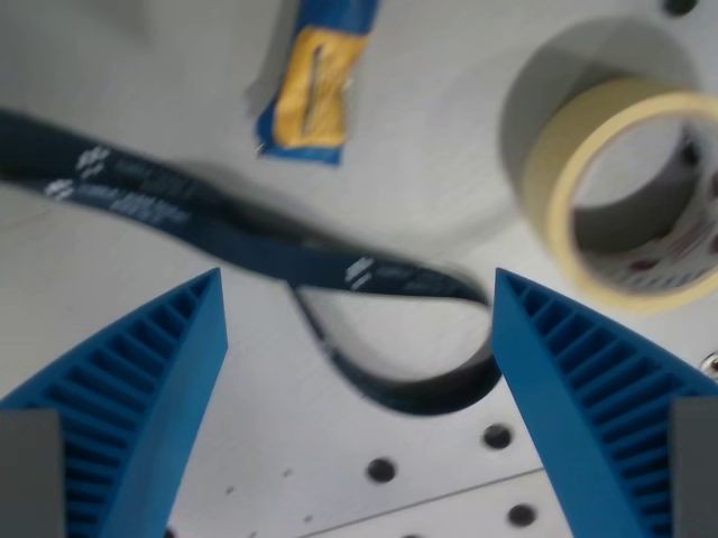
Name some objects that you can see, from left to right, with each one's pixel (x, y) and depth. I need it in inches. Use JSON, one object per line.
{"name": "black lanyard strap", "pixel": [60, 165], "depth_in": 12.6}
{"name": "blue and yellow packet", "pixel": [305, 120], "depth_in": 11.6}
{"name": "masking tape roll", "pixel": [679, 267], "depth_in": 12.6}

